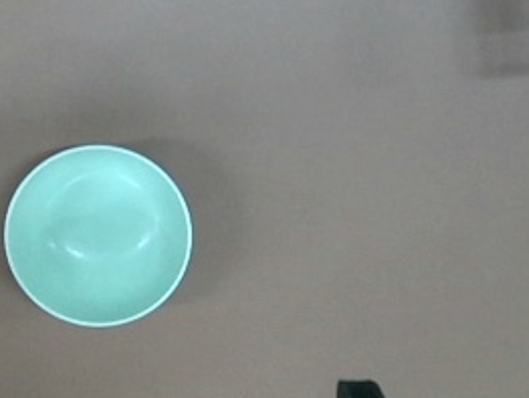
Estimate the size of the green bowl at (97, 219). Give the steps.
Physical span ≈ 13.6 cm
Opposite edges: (5, 236), (190, 236)
Span in the image = 190 − 5 = 185 px
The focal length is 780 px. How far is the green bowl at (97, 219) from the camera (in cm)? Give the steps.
Distance = focal length × physical span ÷ span in the image = 780 × 13.6 ÷ 185 = 57.3 cm
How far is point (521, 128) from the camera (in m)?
0.607
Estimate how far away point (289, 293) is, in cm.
62.3
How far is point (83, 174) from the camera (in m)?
0.599
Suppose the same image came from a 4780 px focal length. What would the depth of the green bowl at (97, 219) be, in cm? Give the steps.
Distance = focal length × physical span ÷ span in the image = 4780 × 13.6 ÷ 185 = 351.4 cm
